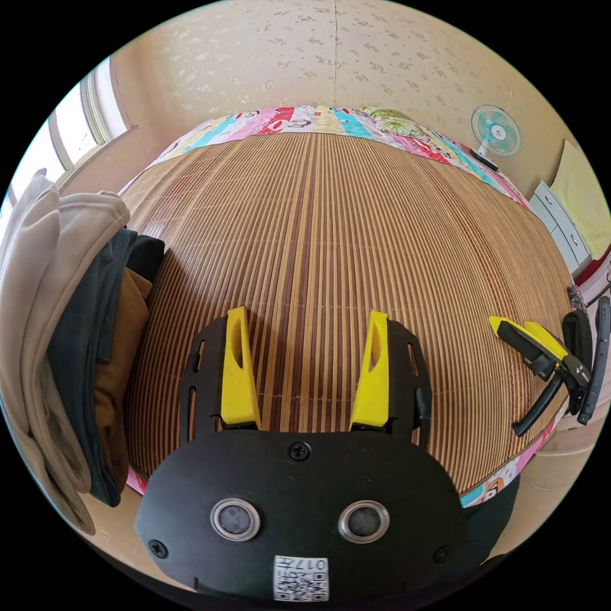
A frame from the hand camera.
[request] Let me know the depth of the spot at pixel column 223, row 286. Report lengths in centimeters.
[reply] Around 18.7 cm
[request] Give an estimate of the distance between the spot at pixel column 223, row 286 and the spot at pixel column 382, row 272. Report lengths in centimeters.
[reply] Around 18.2 cm
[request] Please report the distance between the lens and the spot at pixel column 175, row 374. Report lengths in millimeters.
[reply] Around 153 mm
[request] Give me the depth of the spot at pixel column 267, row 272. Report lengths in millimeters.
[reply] Around 194 mm
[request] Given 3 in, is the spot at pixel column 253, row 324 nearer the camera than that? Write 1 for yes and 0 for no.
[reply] 0
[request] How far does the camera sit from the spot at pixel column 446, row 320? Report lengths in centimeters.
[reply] Around 17.5 cm
